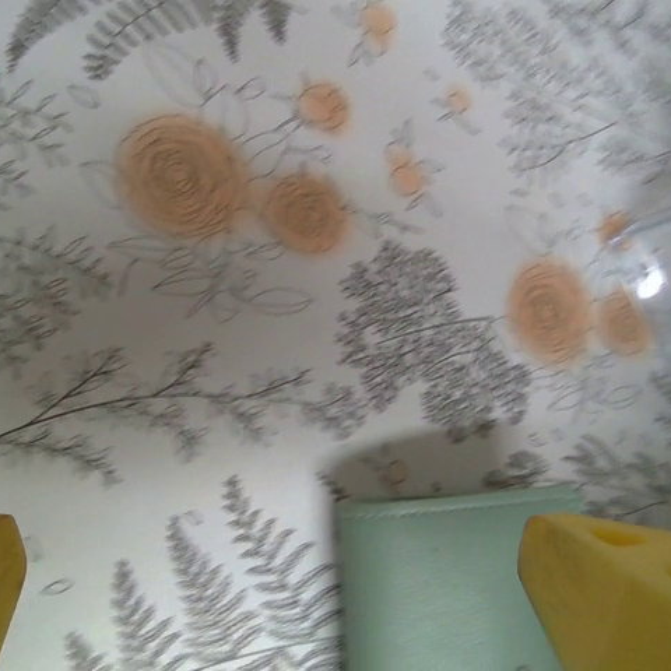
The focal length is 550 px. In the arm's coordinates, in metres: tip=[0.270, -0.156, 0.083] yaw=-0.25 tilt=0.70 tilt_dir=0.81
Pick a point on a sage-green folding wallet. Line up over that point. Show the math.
Sage-green folding wallet: pixel (434, 594)
Going straight down, the gripper lands at: (199, 489)
Error right in the image ≈ 0.062 m
Error up in the image ≈ -0.031 m
Image right, in the arm's axes = (cos(yaw), sin(yaw)) = (cos(-0.25), sin(-0.25)) = (0.969, -0.247)
Image up, in the arm's axes = (-sin(yaw), cos(yaw)) = (0.247, 0.969)
Move = error right × image right + error up × image up = 0.062 × (0.969, -0.247) + (-0.031) × (0.247, 0.969) = (0.052, -0.045) m
Goal = tip + move = (0.270, -0.156) + (0.052, -0.045) = (0.322, -0.201) m
Distance to move = √(0.052² + (-0.045)²) = 0.069 m
Lined up before moving (within 0.02 m)? 0.069 ≥ 0.02, so no
